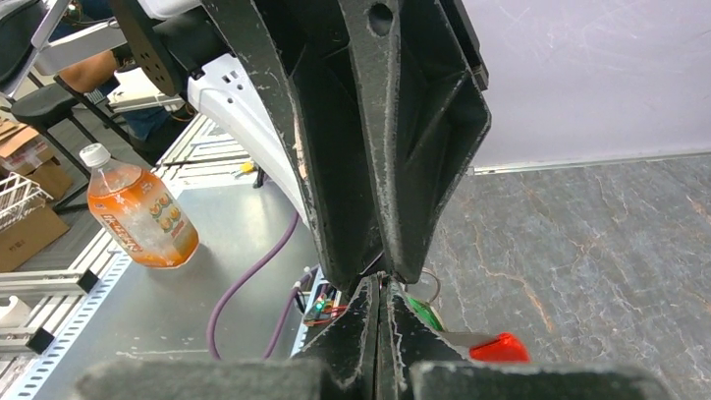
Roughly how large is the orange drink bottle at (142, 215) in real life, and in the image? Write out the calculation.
Physical size ≈ 20.0 cm
Edge pixels: (83, 149), (184, 262)
Size in pixels = √((184 − 83)² + (262 − 149)²) = 152 px
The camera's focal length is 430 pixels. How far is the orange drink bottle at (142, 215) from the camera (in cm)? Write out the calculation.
Depth = focal length × physical size ÷ size in pixels = 430 × 20.0 ÷ 152 = 56.6 cm
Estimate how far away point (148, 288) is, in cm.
63.6
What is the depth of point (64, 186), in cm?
250.3
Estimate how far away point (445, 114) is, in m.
0.163
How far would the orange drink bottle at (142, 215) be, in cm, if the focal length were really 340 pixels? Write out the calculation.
Depth = focal length × physical size ÷ size in pixels = 340 × 20.0 ÷ 152 = 44.7 cm
